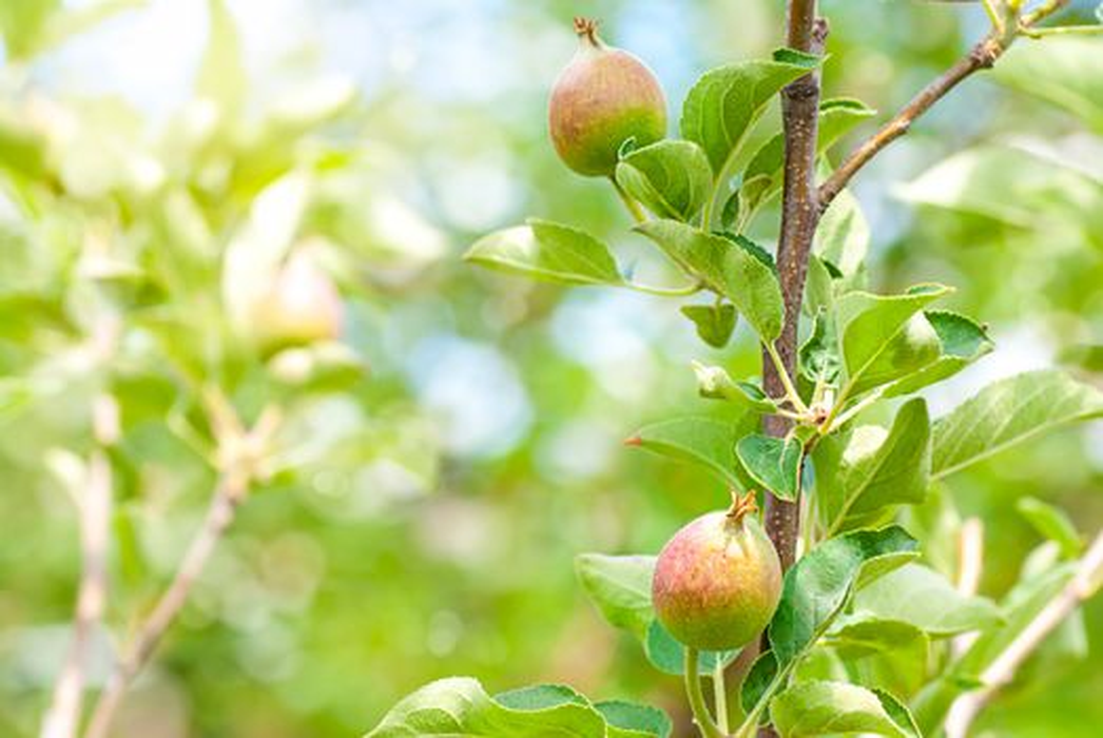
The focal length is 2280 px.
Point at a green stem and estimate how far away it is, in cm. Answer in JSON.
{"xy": [665, 289], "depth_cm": 62.0}
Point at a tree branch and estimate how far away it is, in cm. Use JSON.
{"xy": [910, 114], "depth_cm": 57.6}
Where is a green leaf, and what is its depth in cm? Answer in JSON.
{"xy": [547, 254], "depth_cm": 63.5}
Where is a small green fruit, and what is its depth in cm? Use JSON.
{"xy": [604, 106], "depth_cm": 59.3}
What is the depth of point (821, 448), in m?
0.591
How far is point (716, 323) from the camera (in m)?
0.622
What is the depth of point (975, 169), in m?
0.898
